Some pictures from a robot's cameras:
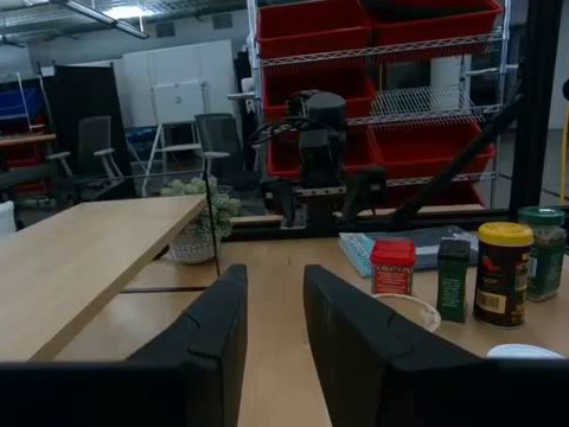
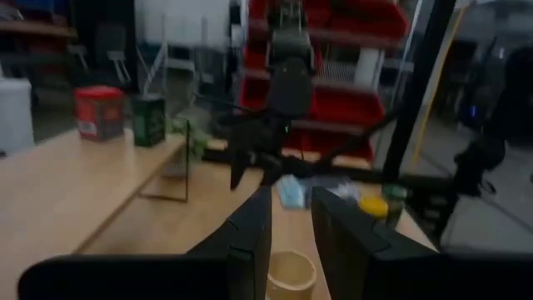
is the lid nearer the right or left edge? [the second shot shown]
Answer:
Left.
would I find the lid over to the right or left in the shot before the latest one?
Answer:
Right.
